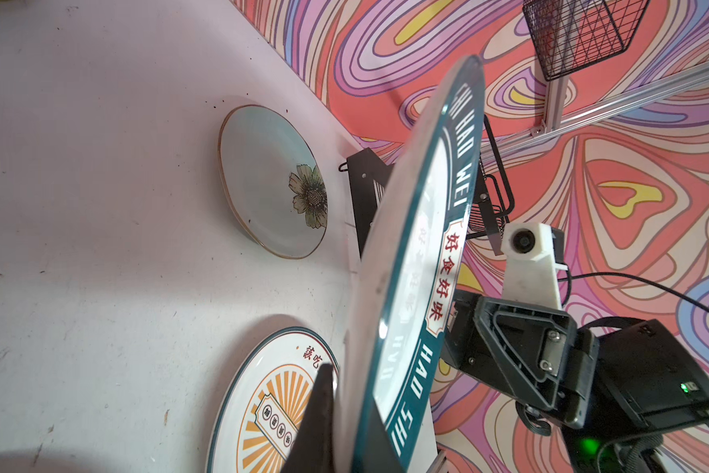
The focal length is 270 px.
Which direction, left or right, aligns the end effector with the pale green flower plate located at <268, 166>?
Hmm, left.
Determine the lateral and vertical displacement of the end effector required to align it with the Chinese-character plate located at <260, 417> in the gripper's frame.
It's 7.8 cm to the left and 19.2 cm down in the gripper's frame.
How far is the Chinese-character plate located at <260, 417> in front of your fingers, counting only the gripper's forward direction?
Looks like 9.9 cm.
